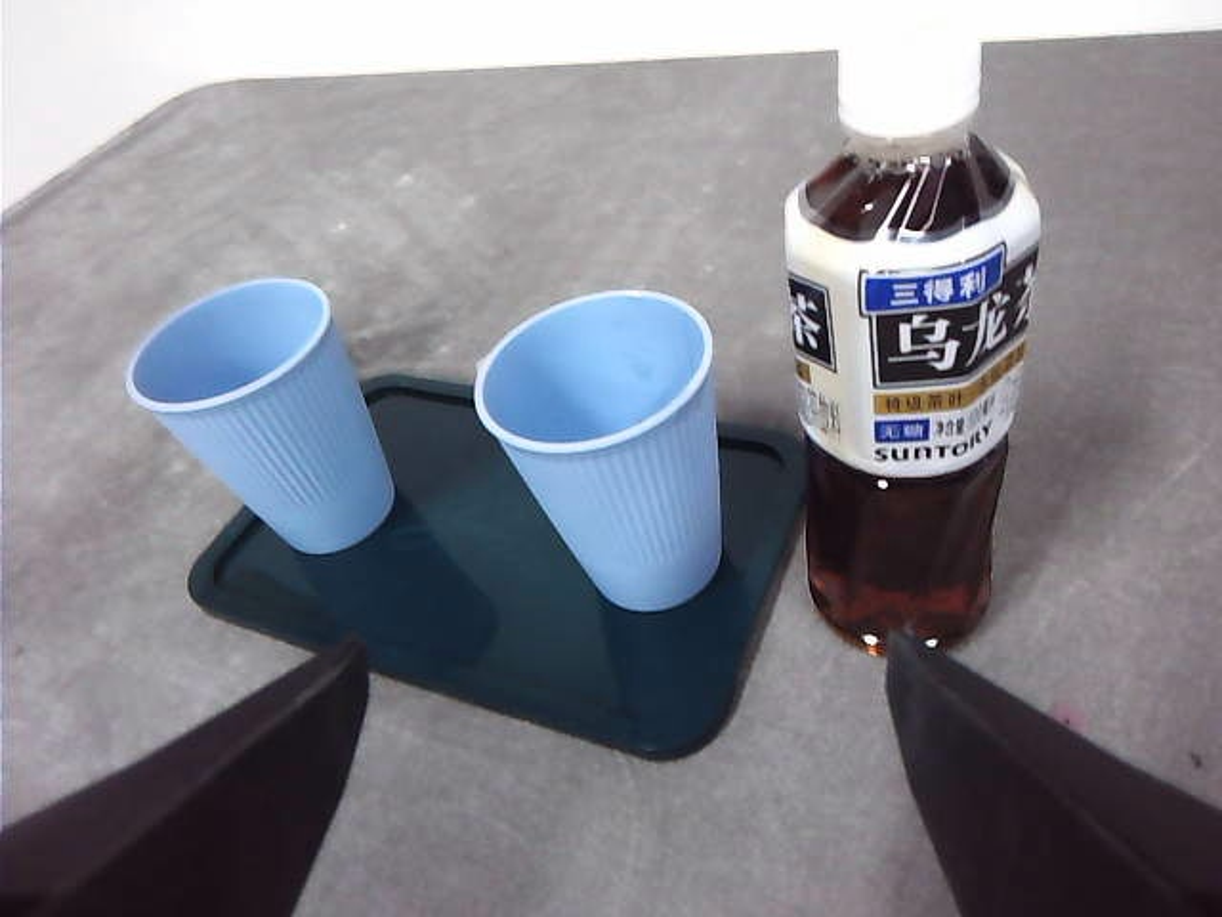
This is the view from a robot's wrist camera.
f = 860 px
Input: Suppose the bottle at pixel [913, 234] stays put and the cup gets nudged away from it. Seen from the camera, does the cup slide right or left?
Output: left
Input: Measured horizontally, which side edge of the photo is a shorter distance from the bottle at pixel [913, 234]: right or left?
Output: right
